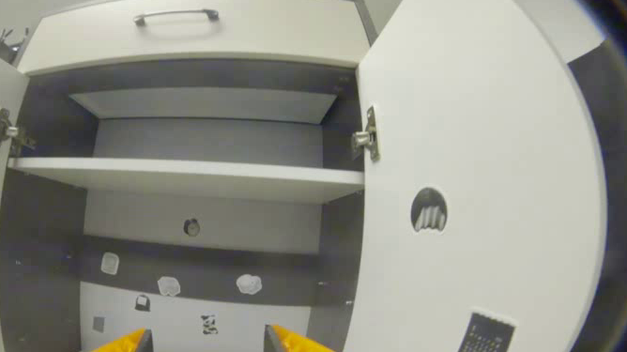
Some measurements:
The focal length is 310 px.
| depth to the dark handle | 14 inches |
